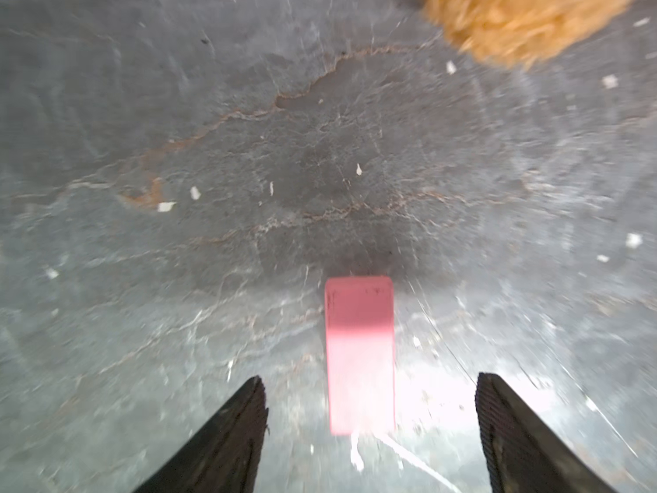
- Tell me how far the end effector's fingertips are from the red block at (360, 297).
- roughly 0.036 meters
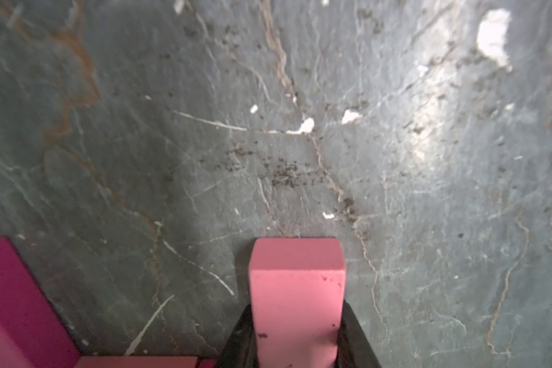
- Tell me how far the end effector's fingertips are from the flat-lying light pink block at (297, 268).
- roughly 0.039 meters
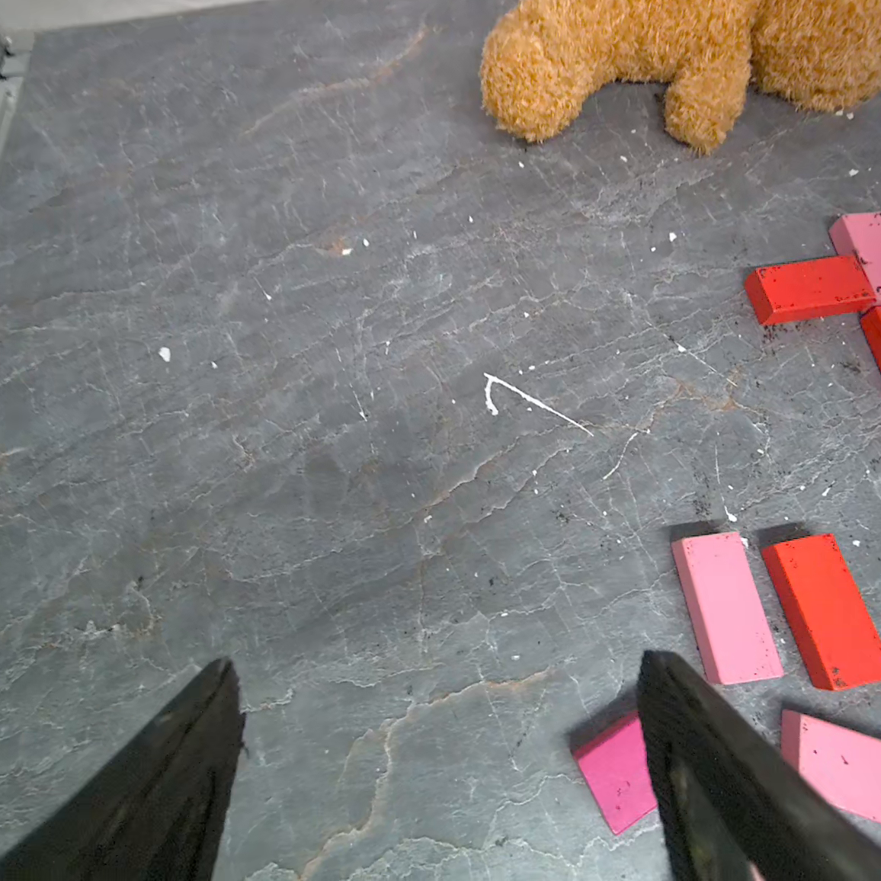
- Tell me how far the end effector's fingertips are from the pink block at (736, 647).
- roughly 0.194 meters
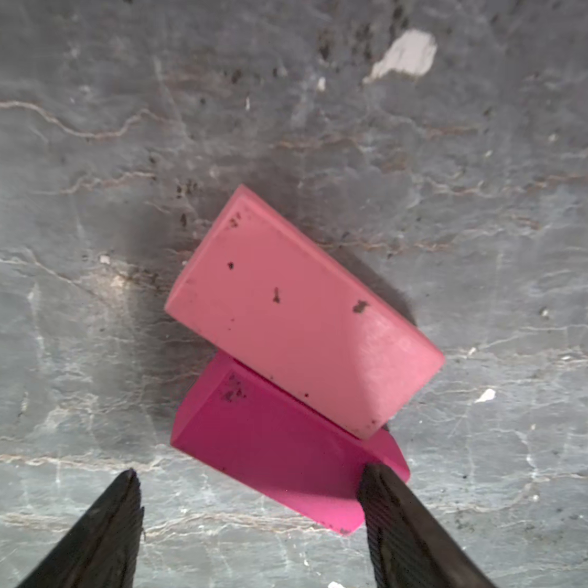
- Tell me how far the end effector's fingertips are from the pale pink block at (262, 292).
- roughly 0.056 meters
